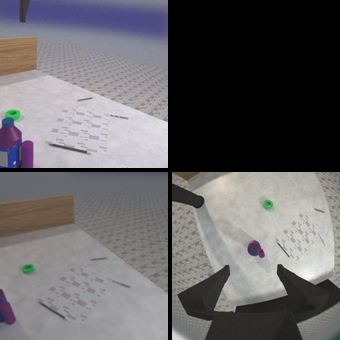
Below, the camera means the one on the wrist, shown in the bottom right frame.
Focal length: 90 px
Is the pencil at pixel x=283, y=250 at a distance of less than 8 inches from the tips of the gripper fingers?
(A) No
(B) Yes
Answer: A
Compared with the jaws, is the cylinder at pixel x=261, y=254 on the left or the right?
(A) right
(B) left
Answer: A
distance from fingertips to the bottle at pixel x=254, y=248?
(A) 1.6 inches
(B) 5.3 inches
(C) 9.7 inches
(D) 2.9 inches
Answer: C
